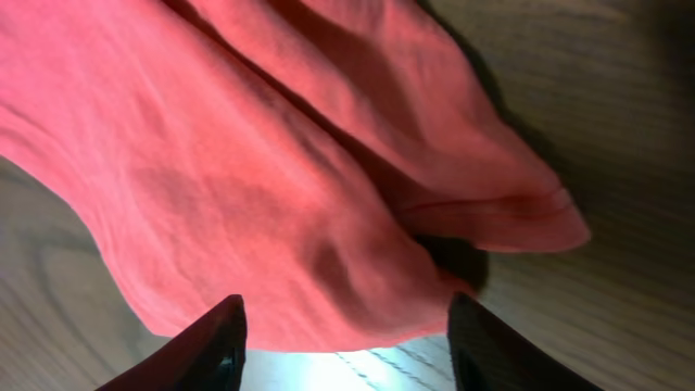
(1) does the camera sit more than 20 cm from the surface at [417, 28]
Solution: no
(2) How far into the scene is the surface at [445, 114], counting from the camera, in centimetres? Round it.
Solution: 13 cm
(3) i need the depth for the surface at [469, 253]
In centimetres, please. Round it.
Solution: 14 cm
(4) How far apart are the surface at [229, 256] and the surface at [445, 114] in real space, point to point, in centimetres? Round it.
Solution: 11 cm
(5) What distance is the surface at [348, 266] from the camera at, in centimetres? Round it.
Solution: 13 cm
(6) Does the surface at [319, 117] lie farther from the camera than the surface at [229, 256]?
Solution: no
